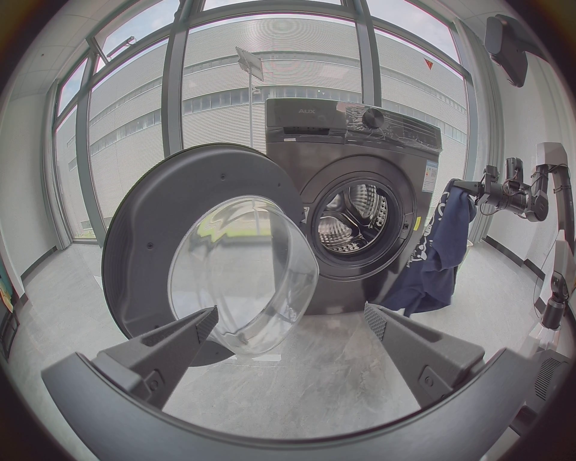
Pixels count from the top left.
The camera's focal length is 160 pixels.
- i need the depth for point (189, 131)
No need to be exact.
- 97 cm.
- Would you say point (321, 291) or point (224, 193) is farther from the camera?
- I think point (321, 291).
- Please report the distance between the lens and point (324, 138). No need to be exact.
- Estimated at 37 cm.
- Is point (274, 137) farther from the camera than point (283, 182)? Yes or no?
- yes
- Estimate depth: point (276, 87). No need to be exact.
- Roughly 86 cm.
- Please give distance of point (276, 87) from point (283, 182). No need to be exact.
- About 106 cm apart.
